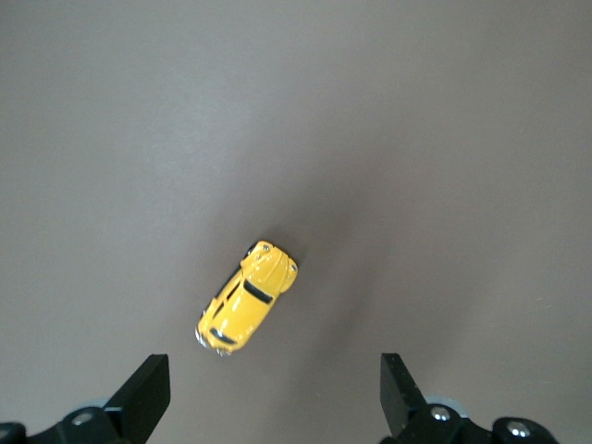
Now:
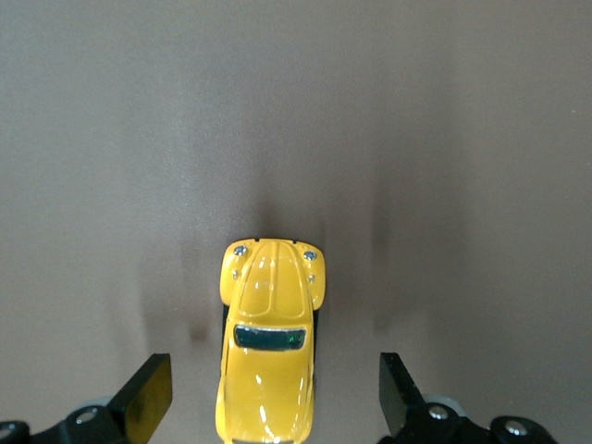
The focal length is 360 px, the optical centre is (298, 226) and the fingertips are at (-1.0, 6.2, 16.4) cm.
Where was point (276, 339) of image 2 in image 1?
[260, 295]
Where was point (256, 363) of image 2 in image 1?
[246, 300]
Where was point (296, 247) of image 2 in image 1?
[289, 260]
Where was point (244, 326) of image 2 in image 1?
[249, 281]
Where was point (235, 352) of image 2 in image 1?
[239, 290]
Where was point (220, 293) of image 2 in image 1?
[242, 261]
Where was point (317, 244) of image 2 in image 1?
[298, 263]
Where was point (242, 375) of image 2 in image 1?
[237, 301]
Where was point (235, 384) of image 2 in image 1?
[231, 303]
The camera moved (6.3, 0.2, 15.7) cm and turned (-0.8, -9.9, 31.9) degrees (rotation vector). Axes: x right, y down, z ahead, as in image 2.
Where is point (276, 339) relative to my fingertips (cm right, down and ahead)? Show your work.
Same point in image 1: (260, 295)
Lens distortion: small
Without the rotation = (260, 295) rotated by (0.8, 9.9, -31.9) degrees = (360, 283)
Parallax in x = 360 - 276 = 84 px
Pixels from centre = 360 - 298 = 62 px
Depth = (focal length * move right - pixels from centre * move ahead) / parallax = (360 * 6.3 - 62 * 15.7) / 84 = (2268 - 973.4) / 84 = 1294.6 / 84 = 15.4 cm
Right of the camera = (x - centre x) * depth / focal length = (276 - 298) * 15.4 / 360 = -0.9 cm
Down from the camera = (y - centre y) * depth / focal length = (339 - 226) * 15.4 / 360 = 4.8 cm
Offset = (right, down, depth) - fingertips = (-0.9, 4.8, 15.4) - (-1.0, 6.2, 16.4) = (0.1, -1.4, -1.0) cm
Between the fingers? maybe
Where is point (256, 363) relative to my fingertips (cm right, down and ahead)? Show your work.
Same point in image 1: (246, 300)
Lens distortion: small
Without the rotation = (246, 300) rotated by (0.8, 9.9, -31.9) degrees = (351, 294)
Parallax in x = 351 - 256 = 95 px
Pixels from centre = 351 - 298 = 53 px
Depth = (focal length * move right - pixels from centre * move ahead) / parallax = (360 * 6.3 - 53 * 15.7) / 95 = (2268 - 832.1) / 95 = 1435.9 / 95 = 15.1 cm
Right of the camera = (x - centre x) * depth / focal length = (256 - 298) * 15.1 / 360 = -1.8 cm
Down from the camera = (y - centre y) * depth / focal length = (363 - 226) * 15.1 / 360 = 5.7 cm
Offset = (right, down, depth) - fingertips = (-1.8, 5.7, 15.1) - (-1.0, 6.2, 16.4) = (-0.8, -0.5, -1.3) cm
Between the fingers? yes
